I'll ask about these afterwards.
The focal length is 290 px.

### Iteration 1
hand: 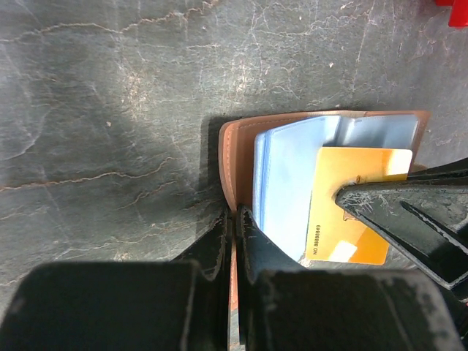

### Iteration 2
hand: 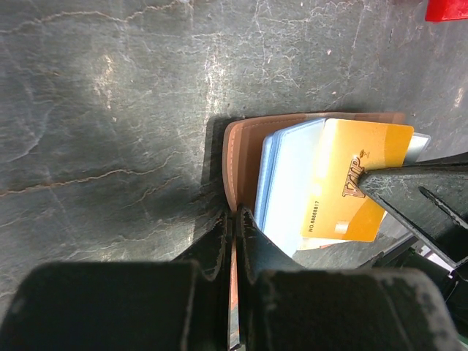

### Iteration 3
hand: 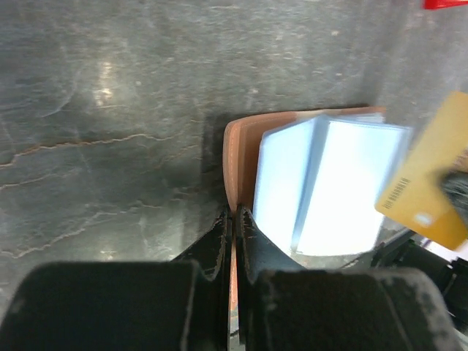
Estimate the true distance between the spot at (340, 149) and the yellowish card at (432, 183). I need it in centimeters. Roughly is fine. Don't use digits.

six centimetres

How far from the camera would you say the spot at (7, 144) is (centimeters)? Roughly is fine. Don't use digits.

nine centimetres

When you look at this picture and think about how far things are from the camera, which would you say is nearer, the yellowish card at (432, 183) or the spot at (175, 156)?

the spot at (175, 156)

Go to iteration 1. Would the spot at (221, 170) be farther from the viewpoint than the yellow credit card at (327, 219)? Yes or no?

no

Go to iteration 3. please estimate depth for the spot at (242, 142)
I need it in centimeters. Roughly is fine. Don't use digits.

fourteen centimetres

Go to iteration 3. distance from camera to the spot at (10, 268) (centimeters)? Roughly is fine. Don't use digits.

ten centimetres

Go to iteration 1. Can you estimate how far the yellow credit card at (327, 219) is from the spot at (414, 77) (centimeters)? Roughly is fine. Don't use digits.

thirteen centimetres

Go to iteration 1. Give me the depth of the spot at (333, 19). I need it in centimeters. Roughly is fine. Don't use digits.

fourteen centimetres

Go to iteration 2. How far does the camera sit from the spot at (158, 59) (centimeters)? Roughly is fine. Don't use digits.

ten centimetres

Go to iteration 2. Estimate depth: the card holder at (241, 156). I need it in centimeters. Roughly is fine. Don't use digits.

fourteen centimetres

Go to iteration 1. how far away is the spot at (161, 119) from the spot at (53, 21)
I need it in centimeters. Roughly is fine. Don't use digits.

four centimetres

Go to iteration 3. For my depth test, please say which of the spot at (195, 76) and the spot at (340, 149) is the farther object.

the spot at (340, 149)

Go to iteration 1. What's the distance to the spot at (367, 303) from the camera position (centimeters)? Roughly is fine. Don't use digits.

three centimetres

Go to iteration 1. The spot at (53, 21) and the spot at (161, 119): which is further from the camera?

the spot at (161, 119)

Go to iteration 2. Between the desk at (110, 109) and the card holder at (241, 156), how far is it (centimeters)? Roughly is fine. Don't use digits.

six centimetres

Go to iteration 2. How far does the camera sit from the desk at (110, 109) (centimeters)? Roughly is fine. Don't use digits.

ten centimetres

